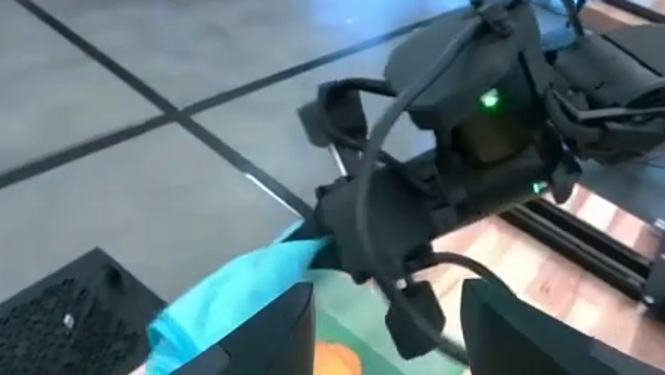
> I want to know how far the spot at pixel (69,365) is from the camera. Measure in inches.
The camera is 26.9 inches from the spot at pixel (69,365).
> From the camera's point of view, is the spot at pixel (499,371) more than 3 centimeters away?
Yes
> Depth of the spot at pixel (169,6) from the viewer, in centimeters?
Maybe 313.0 centimeters.
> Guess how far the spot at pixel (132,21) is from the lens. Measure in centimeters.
Its depth is about 287.2 centimeters.
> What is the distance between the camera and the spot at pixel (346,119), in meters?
Roughly 0.325 meters.
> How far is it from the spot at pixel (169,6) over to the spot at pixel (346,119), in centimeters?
I'd say 318.0 centimeters.
